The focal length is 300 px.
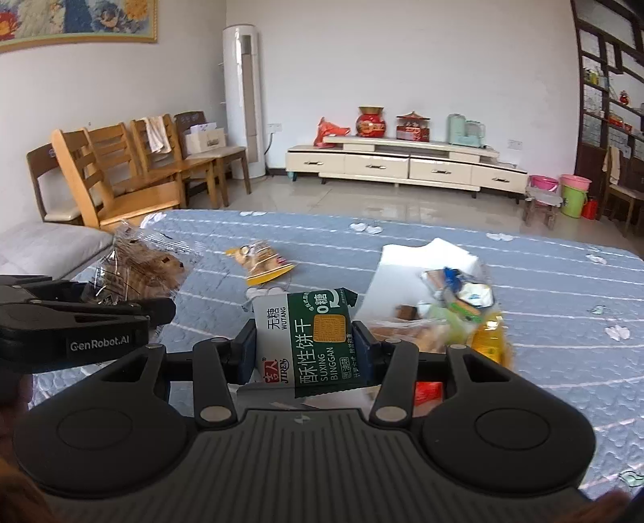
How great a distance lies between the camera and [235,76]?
2475 millimetres

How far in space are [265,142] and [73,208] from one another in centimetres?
220.9

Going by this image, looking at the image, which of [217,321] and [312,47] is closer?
[217,321]

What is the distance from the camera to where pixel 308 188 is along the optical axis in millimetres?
2731

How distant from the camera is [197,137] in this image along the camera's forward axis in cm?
215.3

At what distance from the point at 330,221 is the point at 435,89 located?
246.0 cm

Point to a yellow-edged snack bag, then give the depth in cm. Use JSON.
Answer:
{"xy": [264, 262], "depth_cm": 45.9}

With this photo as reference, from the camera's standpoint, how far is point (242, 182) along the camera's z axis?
2.913m

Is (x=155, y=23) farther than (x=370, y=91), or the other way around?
(x=370, y=91)

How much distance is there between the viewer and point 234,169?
9.498 feet

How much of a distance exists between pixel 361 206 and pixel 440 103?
52.20 inches

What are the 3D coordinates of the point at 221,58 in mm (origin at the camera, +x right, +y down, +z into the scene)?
(-918, -2080, 2587)

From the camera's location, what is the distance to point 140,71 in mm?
1719

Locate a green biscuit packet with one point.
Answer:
(318,342)

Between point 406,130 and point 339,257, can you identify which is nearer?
point 339,257

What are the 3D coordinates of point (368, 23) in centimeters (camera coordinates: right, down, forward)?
(57.6, -218.1, 216.0)

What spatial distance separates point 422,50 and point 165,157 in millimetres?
2469

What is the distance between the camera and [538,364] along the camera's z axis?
0.262 meters

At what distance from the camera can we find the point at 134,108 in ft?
5.867
